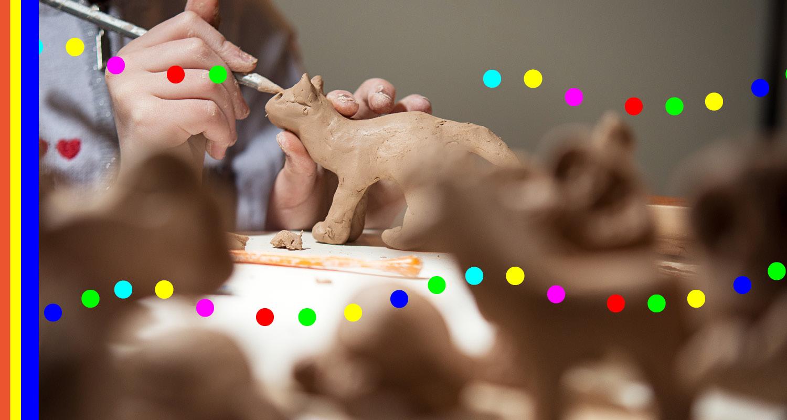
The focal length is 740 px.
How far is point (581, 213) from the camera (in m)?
0.221
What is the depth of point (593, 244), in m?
0.223
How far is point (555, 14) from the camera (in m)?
0.293
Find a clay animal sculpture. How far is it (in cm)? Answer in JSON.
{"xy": [374, 154], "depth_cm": 41.5}
